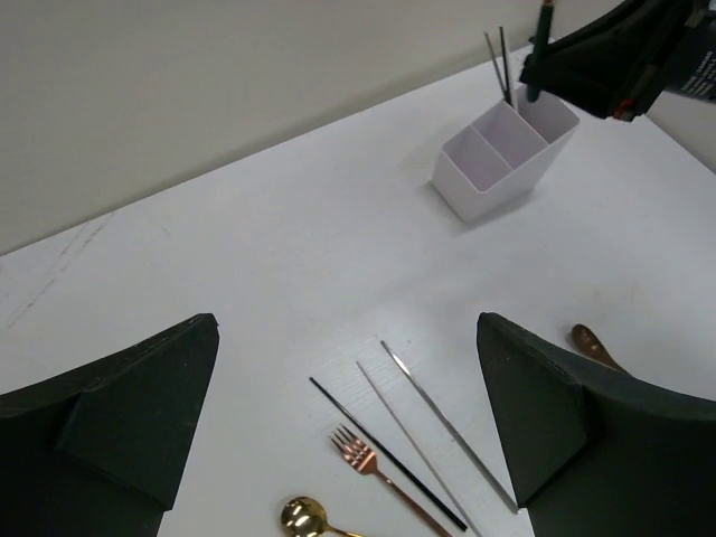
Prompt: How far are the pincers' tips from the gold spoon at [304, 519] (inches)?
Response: 13.9

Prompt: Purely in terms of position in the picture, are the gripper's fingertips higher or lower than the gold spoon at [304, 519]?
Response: higher

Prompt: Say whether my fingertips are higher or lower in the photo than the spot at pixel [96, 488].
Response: higher

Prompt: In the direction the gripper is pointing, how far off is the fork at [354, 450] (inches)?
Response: 2.7

